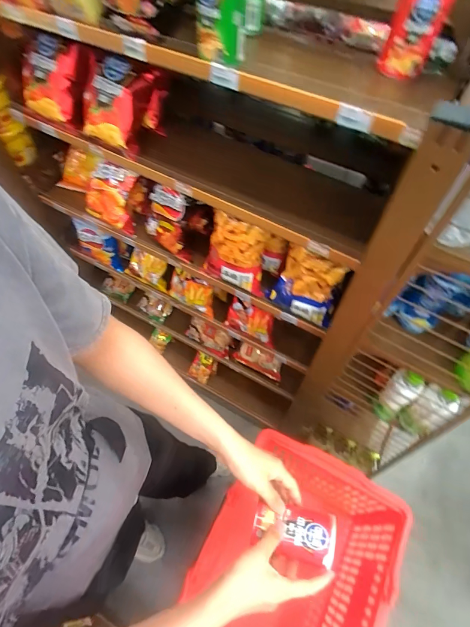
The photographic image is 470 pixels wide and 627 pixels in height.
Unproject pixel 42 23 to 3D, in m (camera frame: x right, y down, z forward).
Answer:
(-0.338, -0.508, 0.615)

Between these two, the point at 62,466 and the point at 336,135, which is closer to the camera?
the point at 62,466

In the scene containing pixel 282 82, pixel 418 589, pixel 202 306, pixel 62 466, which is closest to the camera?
pixel 62 466

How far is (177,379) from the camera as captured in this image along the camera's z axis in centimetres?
49.7

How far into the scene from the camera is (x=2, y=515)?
0.944 ft

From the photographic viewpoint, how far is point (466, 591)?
1.390 metres

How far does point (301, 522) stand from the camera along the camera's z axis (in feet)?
1.669

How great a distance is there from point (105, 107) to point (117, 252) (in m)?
0.510

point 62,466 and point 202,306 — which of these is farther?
point 202,306

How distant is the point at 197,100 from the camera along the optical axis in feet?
2.798

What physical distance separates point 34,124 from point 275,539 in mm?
1015

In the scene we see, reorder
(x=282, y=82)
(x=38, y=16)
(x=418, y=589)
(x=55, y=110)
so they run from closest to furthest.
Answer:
(x=282, y=82) → (x=38, y=16) → (x=55, y=110) → (x=418, y=589)

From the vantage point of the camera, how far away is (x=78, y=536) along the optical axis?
0.456 metres

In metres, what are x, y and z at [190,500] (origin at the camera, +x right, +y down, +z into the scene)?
(-0.181, 0.766, 1.441)

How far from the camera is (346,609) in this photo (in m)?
0.649

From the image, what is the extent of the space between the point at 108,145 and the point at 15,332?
645 millimetres

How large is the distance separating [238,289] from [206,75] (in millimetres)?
451

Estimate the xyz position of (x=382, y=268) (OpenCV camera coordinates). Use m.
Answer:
(0.250, -0.077, 0.596)

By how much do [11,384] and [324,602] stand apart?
31.20 inches

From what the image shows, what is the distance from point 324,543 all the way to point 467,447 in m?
1.560

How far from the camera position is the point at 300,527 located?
511 mm

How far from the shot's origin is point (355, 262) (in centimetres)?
63.5

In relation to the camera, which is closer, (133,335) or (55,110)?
(133,335)
